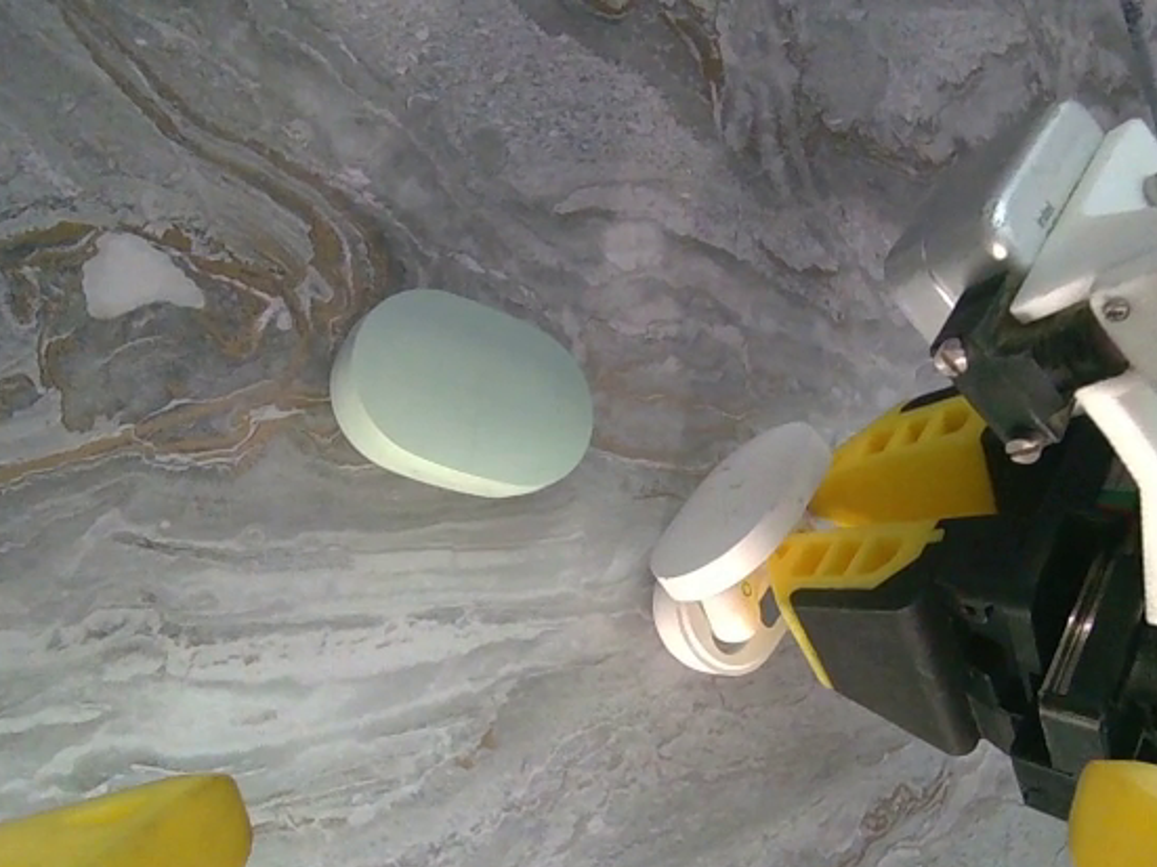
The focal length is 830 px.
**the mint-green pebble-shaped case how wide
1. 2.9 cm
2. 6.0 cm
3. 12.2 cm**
2

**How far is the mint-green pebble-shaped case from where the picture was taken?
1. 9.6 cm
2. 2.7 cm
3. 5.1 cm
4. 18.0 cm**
4

